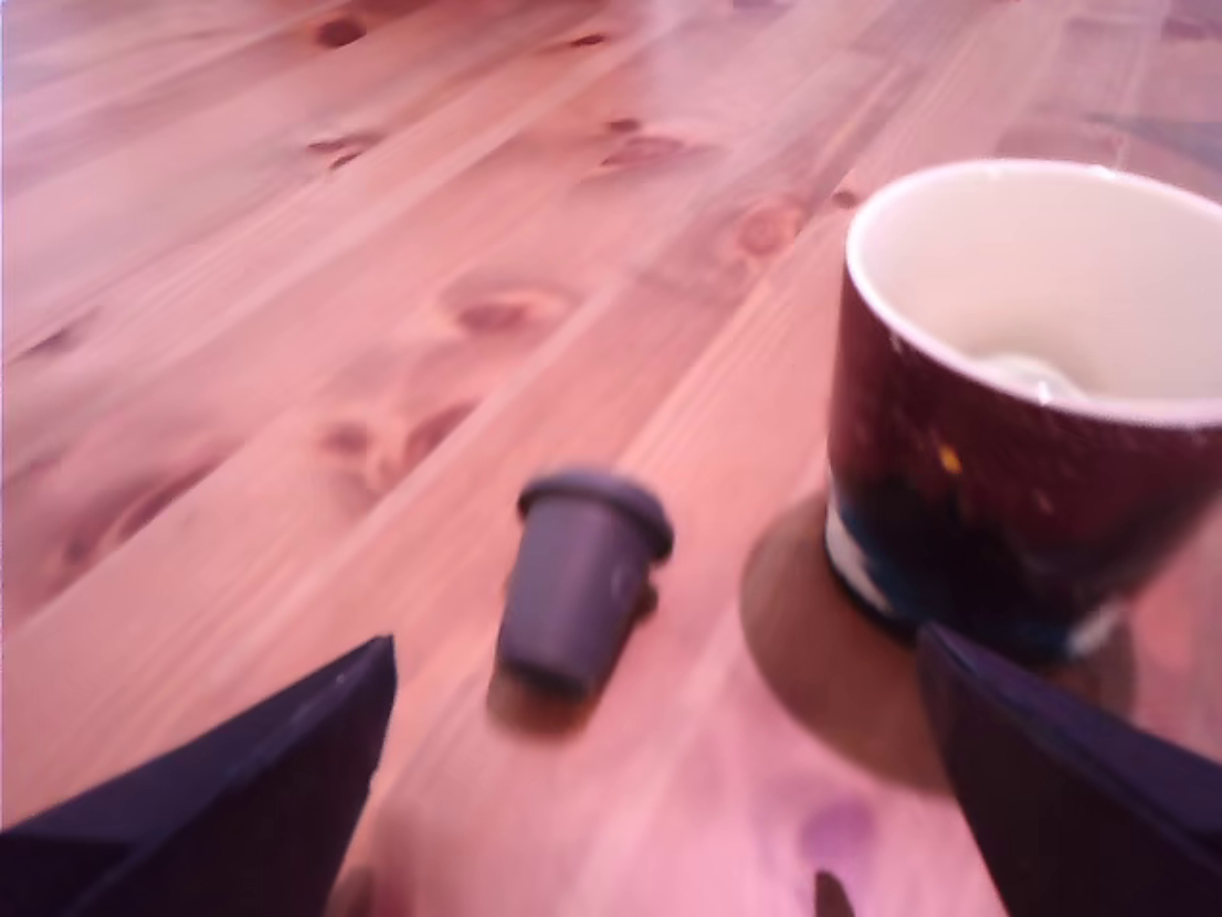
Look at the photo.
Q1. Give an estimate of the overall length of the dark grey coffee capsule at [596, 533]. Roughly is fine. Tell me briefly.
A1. 5 cm or so.

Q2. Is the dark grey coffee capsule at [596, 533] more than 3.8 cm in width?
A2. No.

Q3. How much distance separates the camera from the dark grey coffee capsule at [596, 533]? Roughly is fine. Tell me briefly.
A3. Close to 18 cm.

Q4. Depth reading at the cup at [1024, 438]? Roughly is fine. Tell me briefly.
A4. Roughly 14 cm.

